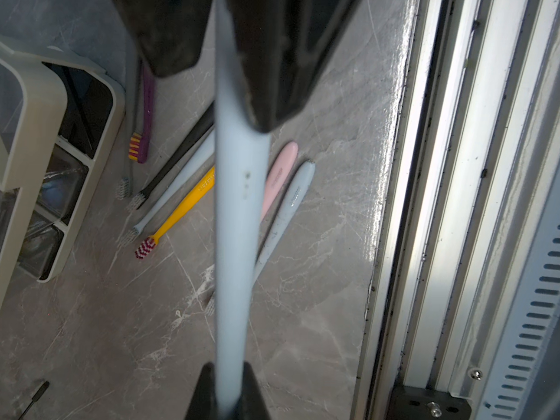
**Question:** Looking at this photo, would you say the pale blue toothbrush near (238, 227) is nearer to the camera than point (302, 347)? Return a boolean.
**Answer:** True

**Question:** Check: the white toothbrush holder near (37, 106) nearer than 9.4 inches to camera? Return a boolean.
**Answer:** True

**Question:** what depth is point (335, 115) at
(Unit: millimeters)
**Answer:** About 256 millimeters

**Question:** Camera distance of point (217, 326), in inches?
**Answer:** About 2.7 inches

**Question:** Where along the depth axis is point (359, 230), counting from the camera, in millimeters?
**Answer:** About 284 millimeters

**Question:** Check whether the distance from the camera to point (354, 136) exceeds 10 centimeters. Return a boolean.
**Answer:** True

